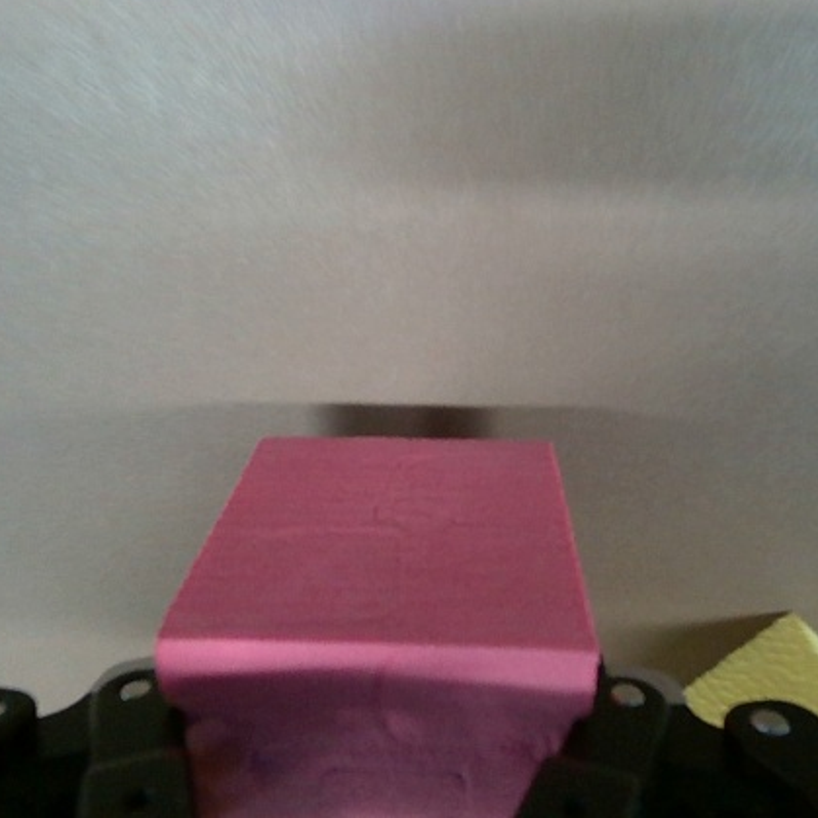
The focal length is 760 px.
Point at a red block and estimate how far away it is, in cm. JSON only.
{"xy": [375, 643], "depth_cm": 10.3}
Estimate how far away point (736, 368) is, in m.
0.170
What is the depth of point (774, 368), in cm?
17.0
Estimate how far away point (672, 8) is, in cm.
14.7
